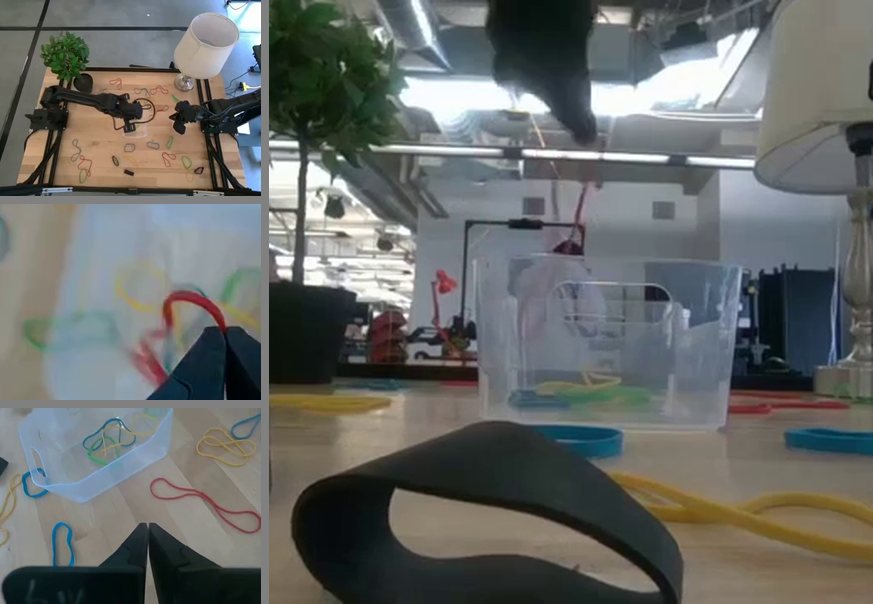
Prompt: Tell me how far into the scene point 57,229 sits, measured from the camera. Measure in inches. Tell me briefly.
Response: Looks like 12.4in.

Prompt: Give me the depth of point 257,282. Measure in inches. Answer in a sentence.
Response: Point 257,282 sits about 10.4in away.

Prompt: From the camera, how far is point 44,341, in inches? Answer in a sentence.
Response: It's roughly 12.4in from the lens.

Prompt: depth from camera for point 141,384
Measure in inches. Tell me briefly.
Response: 11.3in.

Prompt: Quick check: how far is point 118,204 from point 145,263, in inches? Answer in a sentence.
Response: The distance is about 2.1in.

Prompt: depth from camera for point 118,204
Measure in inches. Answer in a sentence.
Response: That's 11.8in.

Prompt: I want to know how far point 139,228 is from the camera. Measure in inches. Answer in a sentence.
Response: That's 11.6in.

